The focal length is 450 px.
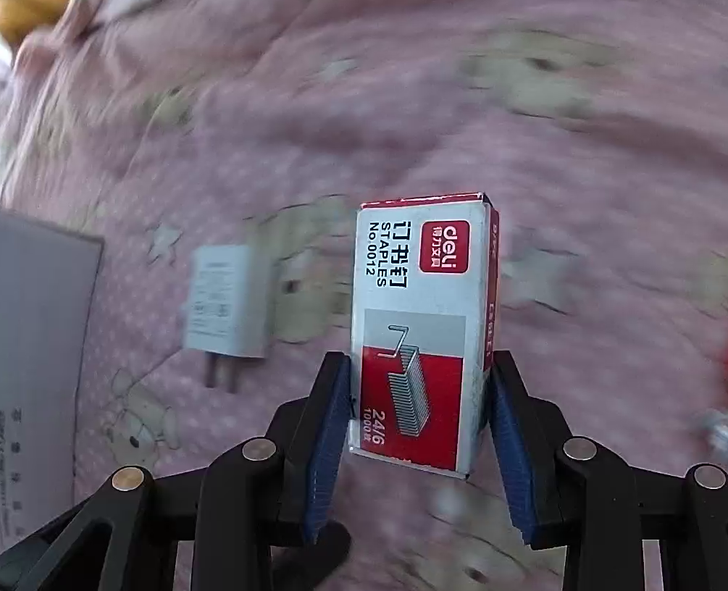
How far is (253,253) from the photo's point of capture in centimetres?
17.4

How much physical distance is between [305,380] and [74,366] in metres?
0.175

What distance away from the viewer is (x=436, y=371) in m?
0.107

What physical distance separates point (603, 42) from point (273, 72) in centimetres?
14.8

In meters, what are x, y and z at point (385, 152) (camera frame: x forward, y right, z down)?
(0.162, 0.008, -0.054)

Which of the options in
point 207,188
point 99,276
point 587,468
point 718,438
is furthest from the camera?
point 99,276

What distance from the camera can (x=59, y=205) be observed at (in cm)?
27.8

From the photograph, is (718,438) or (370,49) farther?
(370,49)

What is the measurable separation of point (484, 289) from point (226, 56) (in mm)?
193

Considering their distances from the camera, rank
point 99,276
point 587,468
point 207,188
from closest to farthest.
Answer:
point 587,468 < point 207,188 < point 99,276

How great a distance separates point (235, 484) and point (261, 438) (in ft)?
0.045

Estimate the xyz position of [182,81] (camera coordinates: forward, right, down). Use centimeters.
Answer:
(21.2, -10.4, -11.4)

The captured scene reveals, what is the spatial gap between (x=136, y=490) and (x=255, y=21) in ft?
0.702

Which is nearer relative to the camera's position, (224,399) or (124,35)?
(224,399)

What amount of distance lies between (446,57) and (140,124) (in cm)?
18.1

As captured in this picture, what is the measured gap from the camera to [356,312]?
0.397 feet

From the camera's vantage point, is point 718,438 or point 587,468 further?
point 718,438

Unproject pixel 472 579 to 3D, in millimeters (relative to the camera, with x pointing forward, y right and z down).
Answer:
(135, 35, 104)

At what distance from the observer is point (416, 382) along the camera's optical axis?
4.35 inches

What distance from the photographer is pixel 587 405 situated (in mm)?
127

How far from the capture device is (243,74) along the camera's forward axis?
19.6 centimetres

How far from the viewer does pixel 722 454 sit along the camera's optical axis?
0.104 metres

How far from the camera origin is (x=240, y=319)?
0.168m
